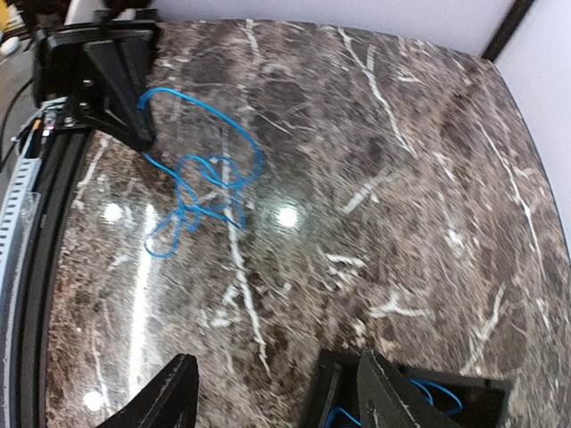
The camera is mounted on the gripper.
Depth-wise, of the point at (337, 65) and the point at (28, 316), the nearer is the point at (28, 316).
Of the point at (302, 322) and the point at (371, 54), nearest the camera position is the point at (302, 322).
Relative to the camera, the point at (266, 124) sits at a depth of 36.8 cm.
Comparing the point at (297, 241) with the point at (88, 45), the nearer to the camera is the point at (88, 45).
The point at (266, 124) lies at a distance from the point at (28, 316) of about 37.1 cm.
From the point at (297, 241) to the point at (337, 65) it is 28.8 cm.
